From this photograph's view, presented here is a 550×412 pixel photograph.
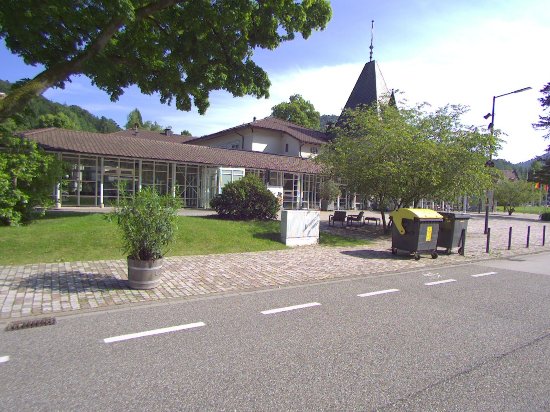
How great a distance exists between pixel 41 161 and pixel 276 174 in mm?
21322

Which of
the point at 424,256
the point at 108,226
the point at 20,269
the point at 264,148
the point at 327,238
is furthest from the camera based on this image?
the point at 264,148

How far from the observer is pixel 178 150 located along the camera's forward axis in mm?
25102

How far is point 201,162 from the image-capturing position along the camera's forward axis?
86.6 ft

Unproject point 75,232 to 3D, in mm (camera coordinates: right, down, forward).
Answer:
(-5215, 671, 8603)

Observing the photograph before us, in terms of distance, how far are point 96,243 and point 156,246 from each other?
3711 mm

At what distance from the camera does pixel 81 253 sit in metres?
7.67

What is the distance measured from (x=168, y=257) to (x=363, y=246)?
21.4ft

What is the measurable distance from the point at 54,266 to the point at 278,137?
1334 inches

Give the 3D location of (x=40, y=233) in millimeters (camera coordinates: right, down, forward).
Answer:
(-5933, 658, 8305)

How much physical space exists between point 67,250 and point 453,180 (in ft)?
45.5

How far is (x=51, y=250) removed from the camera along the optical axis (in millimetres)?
7579

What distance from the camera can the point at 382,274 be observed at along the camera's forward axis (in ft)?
25.3

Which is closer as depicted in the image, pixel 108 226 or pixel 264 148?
pixel 108 226

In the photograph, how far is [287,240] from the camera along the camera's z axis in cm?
1121

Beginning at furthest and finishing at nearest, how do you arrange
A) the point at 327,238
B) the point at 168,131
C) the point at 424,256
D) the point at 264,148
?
the point at 168,131
the point at 264,148
the point at 327,238
the point at 424,256

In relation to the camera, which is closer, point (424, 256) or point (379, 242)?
point (424, 256)

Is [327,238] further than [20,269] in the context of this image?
Yes

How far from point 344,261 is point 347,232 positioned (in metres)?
5.98

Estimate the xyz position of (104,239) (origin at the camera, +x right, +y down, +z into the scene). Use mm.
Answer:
(-4403, 834, 8536)

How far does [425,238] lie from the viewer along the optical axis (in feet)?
34.3

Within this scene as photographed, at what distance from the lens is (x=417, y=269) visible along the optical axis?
28.3ft

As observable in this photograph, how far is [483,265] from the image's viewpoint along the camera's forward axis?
9.51 metres
